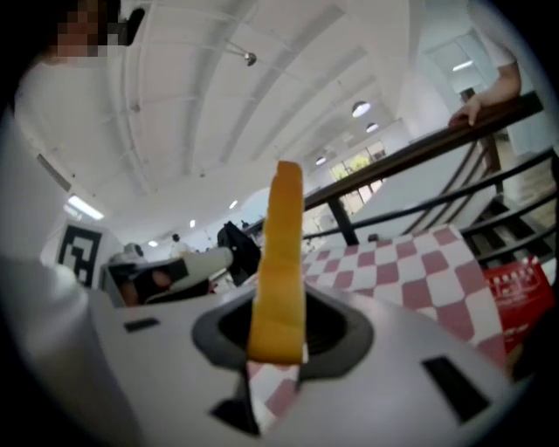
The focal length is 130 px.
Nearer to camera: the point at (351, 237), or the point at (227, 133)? point at (351, 237)
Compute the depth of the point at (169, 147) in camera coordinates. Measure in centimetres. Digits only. 217
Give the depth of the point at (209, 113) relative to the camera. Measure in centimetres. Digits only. 213
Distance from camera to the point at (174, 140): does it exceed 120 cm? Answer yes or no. yes
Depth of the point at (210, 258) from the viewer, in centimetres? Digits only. 13
